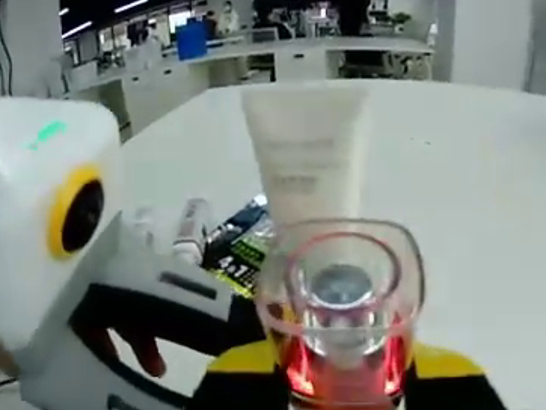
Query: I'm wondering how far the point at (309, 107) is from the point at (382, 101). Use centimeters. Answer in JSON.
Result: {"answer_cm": 69}
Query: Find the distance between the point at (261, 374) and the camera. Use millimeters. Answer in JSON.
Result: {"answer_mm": 82}
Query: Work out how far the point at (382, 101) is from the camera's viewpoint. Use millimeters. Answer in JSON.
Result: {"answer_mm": 742}
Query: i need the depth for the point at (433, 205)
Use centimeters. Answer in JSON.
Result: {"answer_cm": 35}
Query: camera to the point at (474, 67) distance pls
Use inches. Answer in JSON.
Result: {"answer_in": 82}
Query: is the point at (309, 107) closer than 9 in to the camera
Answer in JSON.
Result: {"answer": true}
